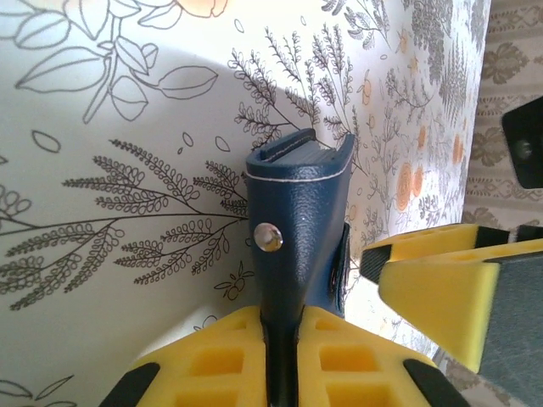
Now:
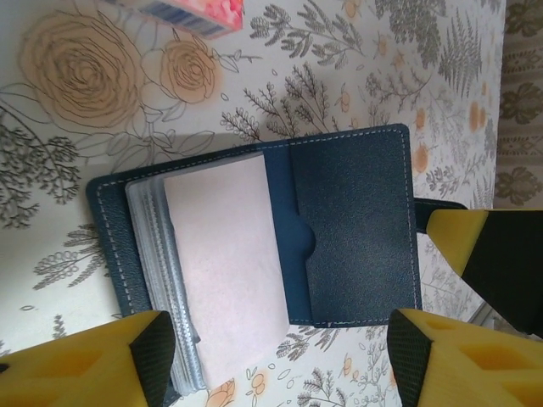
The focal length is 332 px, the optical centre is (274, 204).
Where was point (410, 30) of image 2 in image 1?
[425, 37]
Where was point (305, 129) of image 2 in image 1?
[326, 111]
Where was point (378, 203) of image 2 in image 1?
moved
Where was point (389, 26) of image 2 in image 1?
[411, 23]
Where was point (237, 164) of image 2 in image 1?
moved
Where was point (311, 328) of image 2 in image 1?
hidden
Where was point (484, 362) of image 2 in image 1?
on the gripper
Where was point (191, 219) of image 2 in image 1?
moved
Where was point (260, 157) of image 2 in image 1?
moved
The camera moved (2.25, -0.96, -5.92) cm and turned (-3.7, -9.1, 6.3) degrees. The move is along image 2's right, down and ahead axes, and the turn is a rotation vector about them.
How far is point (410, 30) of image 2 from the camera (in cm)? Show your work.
In image 1: (425, 37)
Lens distortion: small
Corrected for the turn = (425, 37) rotated by (3.7, 9.1, -6.3) degrees = (478, -28)
Parallax in x = 478 - 410 = 68 px
Pixels from centre = 478 - 274 = 204 px
Depth = (focal length · move right - pixels from centre · move ahead) / parallax = (332 · 2.25 - 204 · (-5.92)) / 68 = (747 - (-1207.68)) / 68 = 1954.68 / 68 = 28.7 cm
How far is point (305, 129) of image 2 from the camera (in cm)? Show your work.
In image 1: (326, 111)
Lens distortion: small
Corrected for the turn = (326, 111) rotated by (3.7, 9.1, -6.3) degrees = (371, 75)
Parallax in x = 371 - 305 = 66 px
Pixels from centre = 371 - 274 = 97 px
Depth = (focal length · move right - pixels from centre · move ahead) / parallax = (332 · 2.25 - 97 · (-5.92)) / 66 = (747 - (-574.24)) / 66 = 1321.24 / 66 = 20.0 cm
